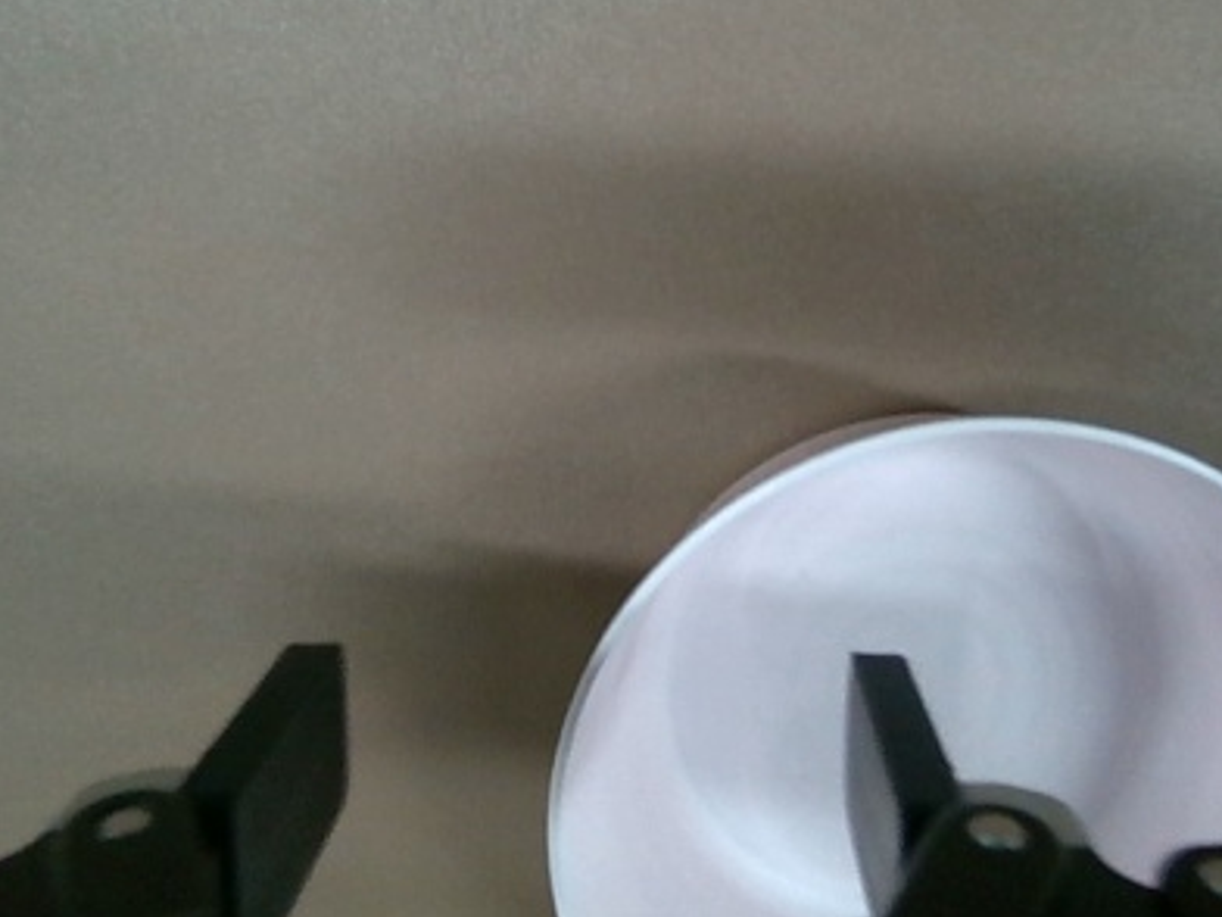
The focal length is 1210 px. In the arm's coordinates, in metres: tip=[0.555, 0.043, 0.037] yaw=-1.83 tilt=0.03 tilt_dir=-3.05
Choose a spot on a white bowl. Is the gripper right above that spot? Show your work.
White bowl: at (1136, 647)
Where the gripper would land: (597, 725)
Gap right in the picture: about 0.086 m
Gap up in the picture: about -0.001 m
Picture right, in the arm's axes = (cos(yaw), sin(yaw)) = (cos(-1.83), sin(-1.83)) = (-0.256, -0.967)
Picture up, in the arm's axes = (-sin(yaw), cos(yaw)) = (0.967, -0.256)
Move = gap right * picture right + gap up * picture up = 0.086 * (-0.256, -0.967) + (-0.001) * (0.967, -0.256) = (-0.023, -0.083) m
New position = tip + move = (0.555, 0.043) + (-0.023, -0.083) = (0.532, -0.040) m
Distance to move = sqrt((-0.023)^2 + (-0.083)^2) = 0.086 m
Lined up (within 0.02 m)? 0.086 >= 0.02, so no
